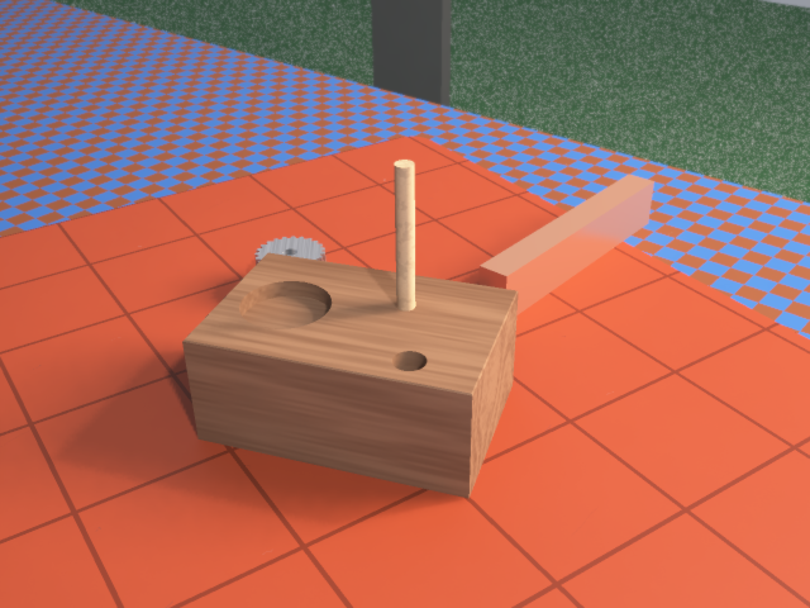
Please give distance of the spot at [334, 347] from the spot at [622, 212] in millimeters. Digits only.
211

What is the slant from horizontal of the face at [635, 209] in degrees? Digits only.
90

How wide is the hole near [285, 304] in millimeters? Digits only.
35

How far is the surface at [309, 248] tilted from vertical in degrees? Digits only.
90

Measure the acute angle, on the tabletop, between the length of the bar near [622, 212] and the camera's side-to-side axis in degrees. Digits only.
49

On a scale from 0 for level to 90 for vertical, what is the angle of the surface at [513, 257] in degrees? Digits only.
0

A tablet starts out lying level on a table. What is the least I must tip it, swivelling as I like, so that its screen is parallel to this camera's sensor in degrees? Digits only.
59

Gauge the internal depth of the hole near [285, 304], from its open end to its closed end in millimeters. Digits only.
7

